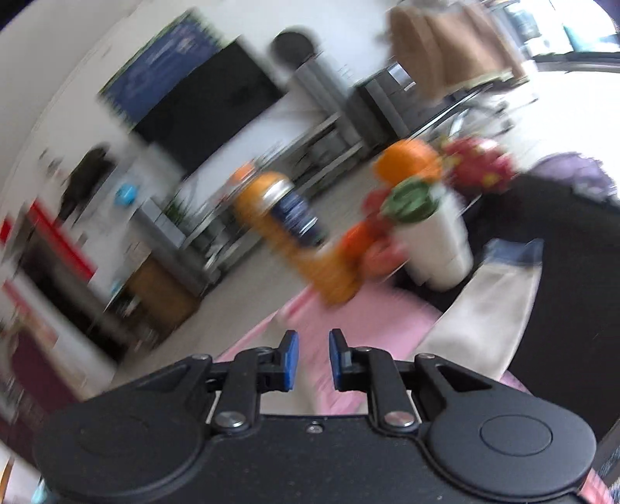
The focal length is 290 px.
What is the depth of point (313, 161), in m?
2.298
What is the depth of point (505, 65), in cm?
100.4
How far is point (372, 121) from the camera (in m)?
2.122
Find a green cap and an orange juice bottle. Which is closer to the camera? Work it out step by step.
Green cap: pixel (410, 203), depth ≈ 33.8 cm
Orange juice bottle: pixel (270, 205), depth ≈ 43.4 cm
Compare the depths: 33.8 < 43.4
Closer to the camera: green cap
